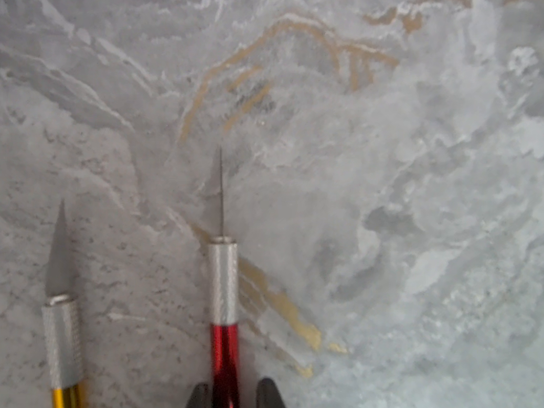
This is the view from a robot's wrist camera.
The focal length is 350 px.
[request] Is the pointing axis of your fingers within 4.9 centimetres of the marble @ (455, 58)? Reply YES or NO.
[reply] NO
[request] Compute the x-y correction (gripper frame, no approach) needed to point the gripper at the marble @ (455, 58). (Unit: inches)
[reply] right 2.5, then up 3.0
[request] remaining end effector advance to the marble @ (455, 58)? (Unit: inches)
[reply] 1.8
